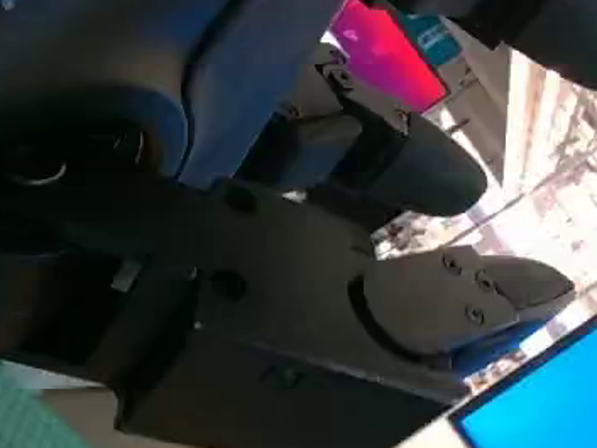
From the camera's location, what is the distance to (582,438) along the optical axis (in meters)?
1.073

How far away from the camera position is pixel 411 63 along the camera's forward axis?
1.567 meters

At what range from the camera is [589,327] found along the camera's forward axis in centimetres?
105.9

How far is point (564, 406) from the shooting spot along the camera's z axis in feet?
3.500
